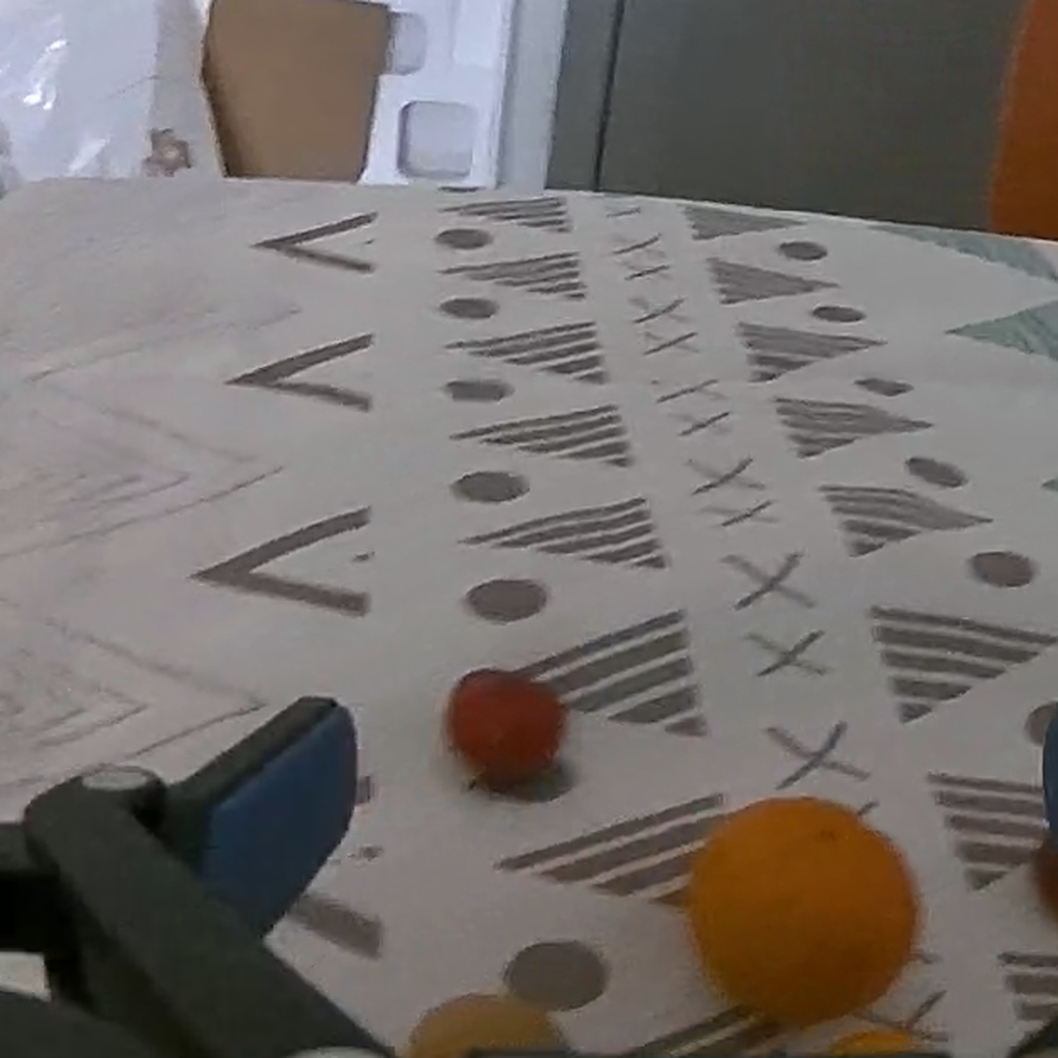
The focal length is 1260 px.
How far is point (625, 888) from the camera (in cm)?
22.5
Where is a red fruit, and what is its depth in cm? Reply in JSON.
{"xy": [508, 726], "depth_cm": 23.6}
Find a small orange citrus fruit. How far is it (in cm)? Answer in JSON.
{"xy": [798, 895], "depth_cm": 19.7}
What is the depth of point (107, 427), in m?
0.313
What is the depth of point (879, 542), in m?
0.311
